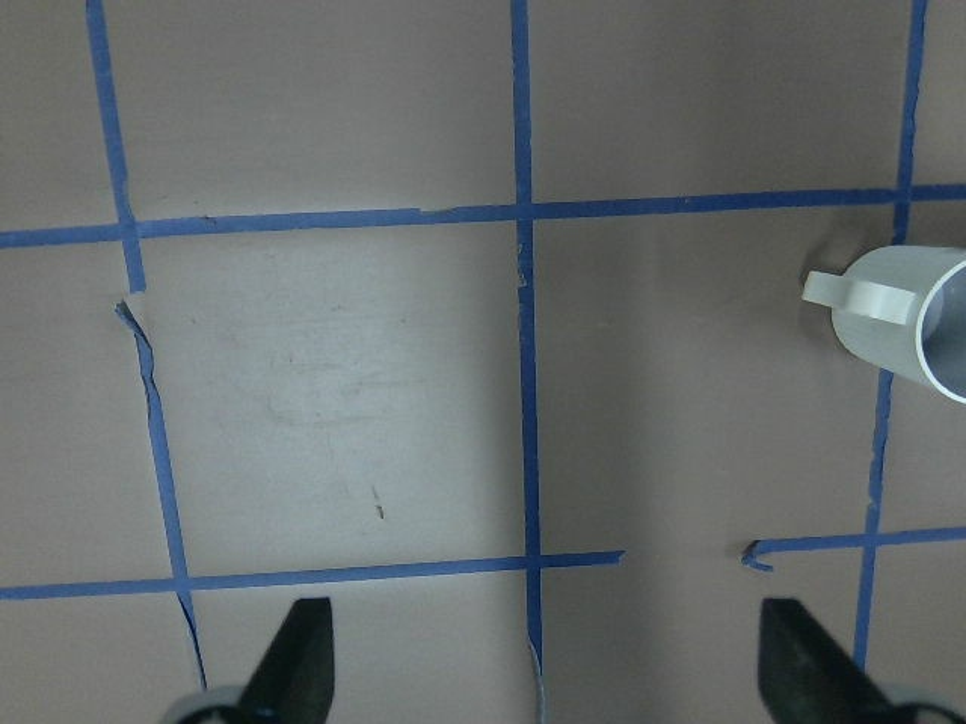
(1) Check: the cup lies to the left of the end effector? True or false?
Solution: false
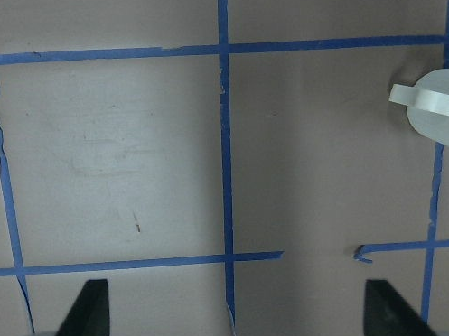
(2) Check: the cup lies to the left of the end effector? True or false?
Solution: false
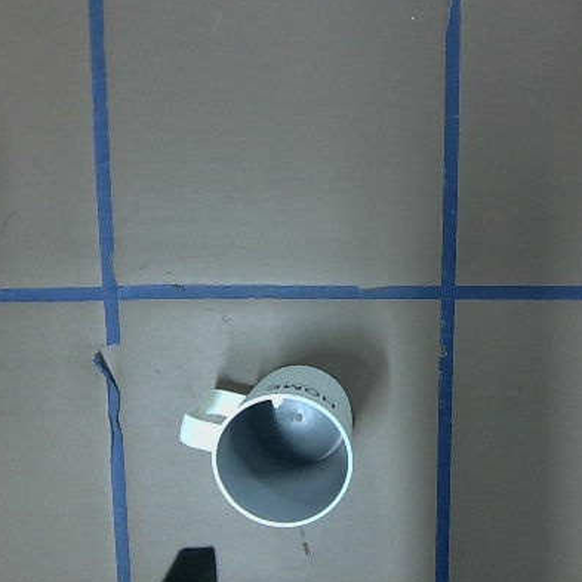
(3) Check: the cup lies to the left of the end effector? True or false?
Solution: true
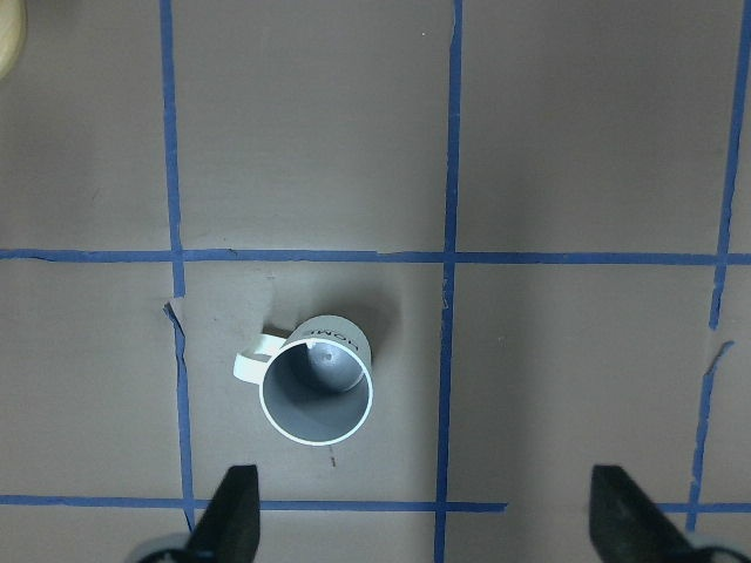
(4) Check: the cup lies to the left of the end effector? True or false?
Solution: true
